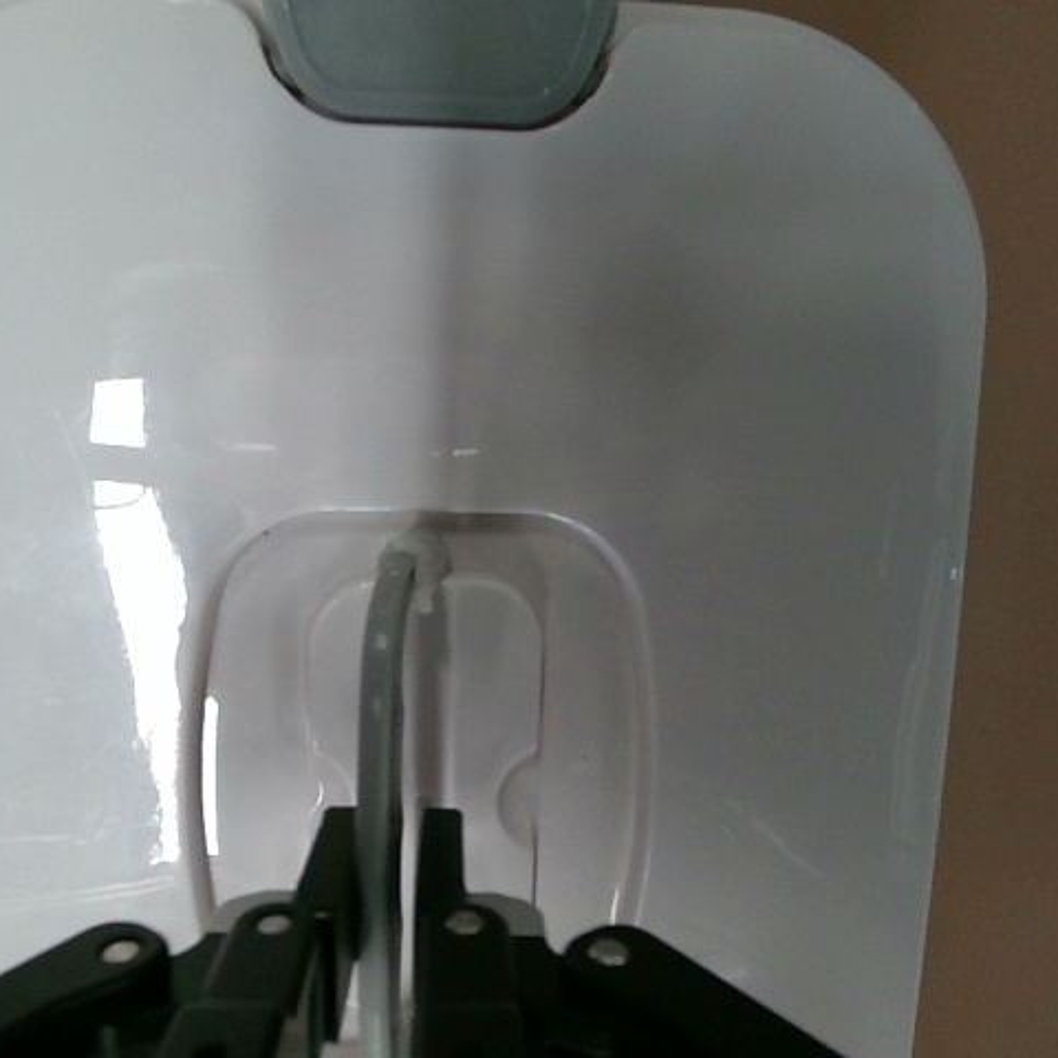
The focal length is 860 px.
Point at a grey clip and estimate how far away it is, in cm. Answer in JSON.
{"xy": [439, 56], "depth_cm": 17.5}
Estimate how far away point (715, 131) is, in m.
0.179
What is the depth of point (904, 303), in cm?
18.8
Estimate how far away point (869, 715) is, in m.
0.199
